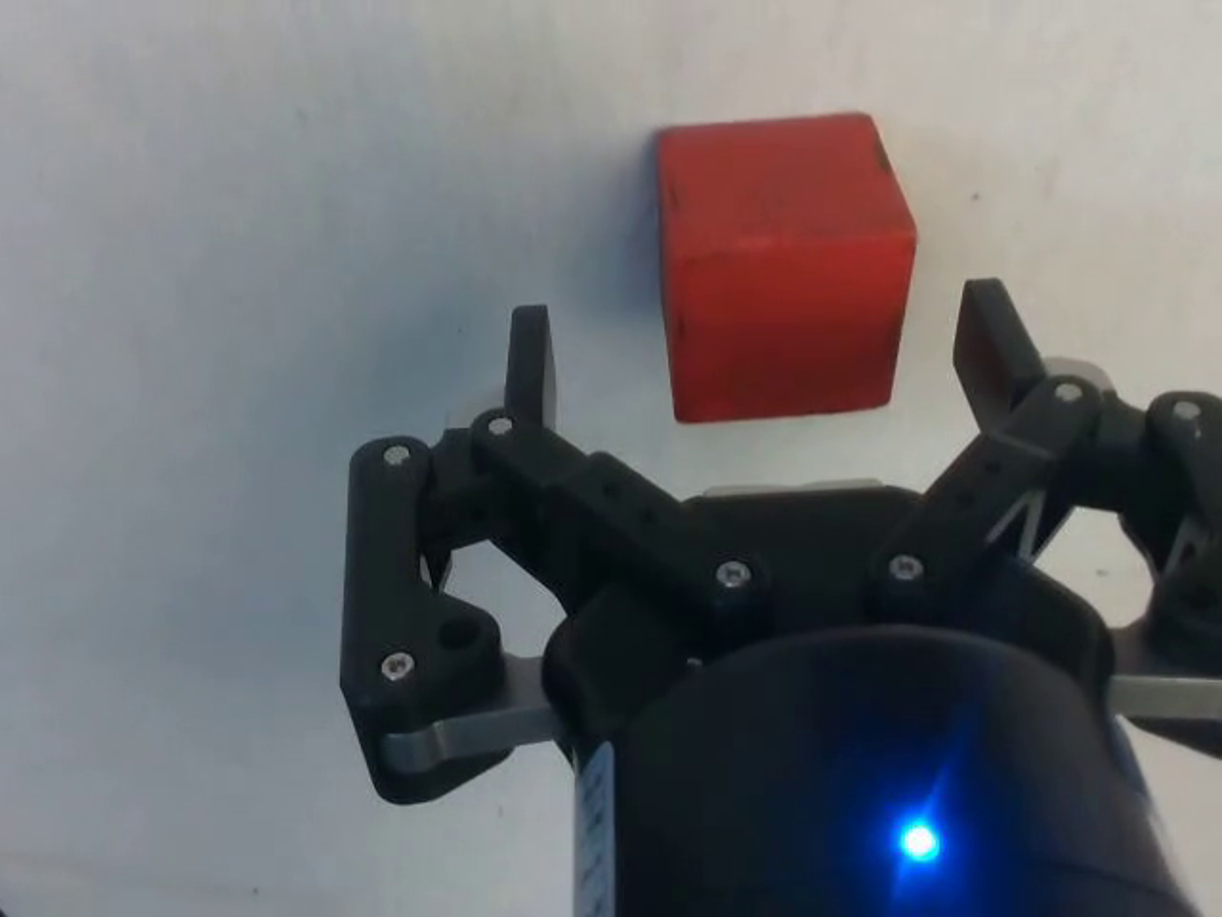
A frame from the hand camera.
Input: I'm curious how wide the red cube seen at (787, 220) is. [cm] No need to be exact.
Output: 5 centimetres
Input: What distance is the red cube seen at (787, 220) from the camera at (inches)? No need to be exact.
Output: 10 inches
